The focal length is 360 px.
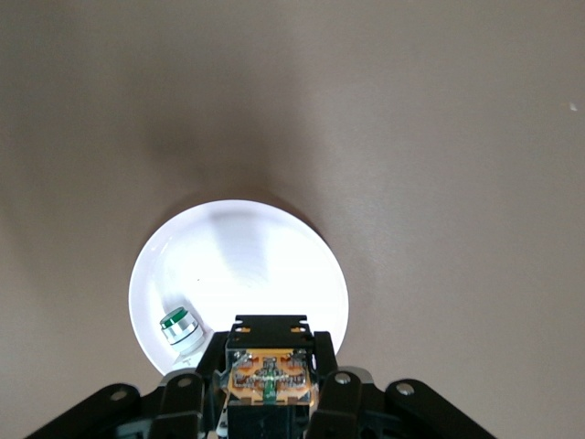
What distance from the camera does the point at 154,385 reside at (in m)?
0.329

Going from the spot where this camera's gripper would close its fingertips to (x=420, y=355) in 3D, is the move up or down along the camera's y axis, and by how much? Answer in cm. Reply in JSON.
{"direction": "down", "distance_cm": 6.2}

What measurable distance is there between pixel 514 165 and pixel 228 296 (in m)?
0.262

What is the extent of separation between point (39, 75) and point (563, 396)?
1.742 feet

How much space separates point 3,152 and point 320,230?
272mm

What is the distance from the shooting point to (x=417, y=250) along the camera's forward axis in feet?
0.985

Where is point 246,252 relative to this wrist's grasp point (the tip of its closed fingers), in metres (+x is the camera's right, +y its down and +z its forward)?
(-0.030, -0.033, 0.133)

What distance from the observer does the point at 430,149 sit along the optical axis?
0.934ft

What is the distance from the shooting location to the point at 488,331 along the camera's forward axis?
0.313m

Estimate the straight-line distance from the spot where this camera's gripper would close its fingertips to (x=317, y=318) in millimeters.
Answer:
146

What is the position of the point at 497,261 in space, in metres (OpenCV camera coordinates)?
(0.174, 0.034, 0.301)

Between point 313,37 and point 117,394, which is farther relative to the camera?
point 313,37

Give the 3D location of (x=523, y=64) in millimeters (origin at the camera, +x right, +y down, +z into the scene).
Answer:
(177, -121, 271)

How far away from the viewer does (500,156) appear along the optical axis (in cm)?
28.5

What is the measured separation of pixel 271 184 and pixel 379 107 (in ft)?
0.346

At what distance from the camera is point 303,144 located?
11.25 inches

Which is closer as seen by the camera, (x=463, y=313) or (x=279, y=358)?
(x=279, y=358)

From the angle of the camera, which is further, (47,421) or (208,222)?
(47,421)

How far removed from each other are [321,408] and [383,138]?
23.1 centimetres

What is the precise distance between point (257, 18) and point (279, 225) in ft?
0.527

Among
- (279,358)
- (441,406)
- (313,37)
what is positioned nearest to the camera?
(441,406)

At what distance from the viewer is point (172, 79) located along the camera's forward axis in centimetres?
27.8

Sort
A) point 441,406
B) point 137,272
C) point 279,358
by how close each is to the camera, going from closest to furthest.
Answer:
point 441,406 → point 279,358 → point 137,272

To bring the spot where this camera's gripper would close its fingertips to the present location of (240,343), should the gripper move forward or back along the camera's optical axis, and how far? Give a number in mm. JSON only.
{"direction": "back", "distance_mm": 24}

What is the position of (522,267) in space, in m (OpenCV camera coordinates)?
(0.196, 0.040, 0.301)

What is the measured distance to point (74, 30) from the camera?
273mm

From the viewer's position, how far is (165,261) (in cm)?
29.7
